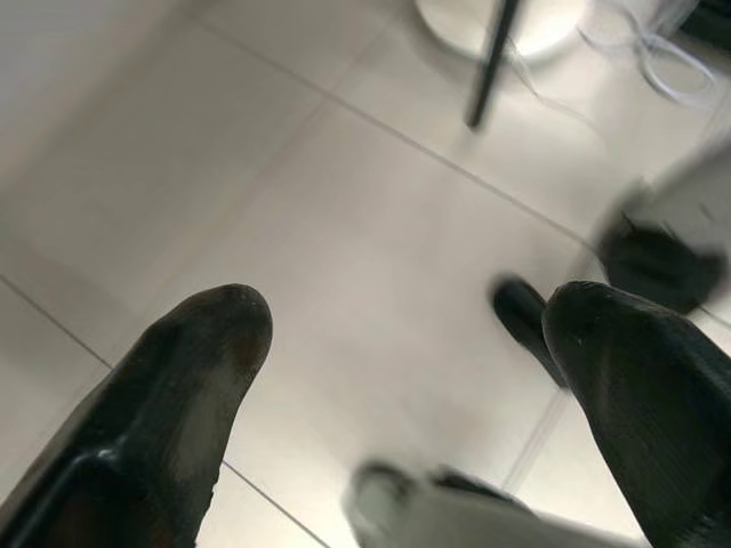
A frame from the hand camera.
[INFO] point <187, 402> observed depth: 6.4 centimeters
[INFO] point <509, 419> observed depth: 63.6 centimeters
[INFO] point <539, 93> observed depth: 83.0 centimeters
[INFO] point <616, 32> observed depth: 86.0 centimeters
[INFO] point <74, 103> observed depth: 88.9 centimeters
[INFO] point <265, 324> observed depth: 9.6 centimeters
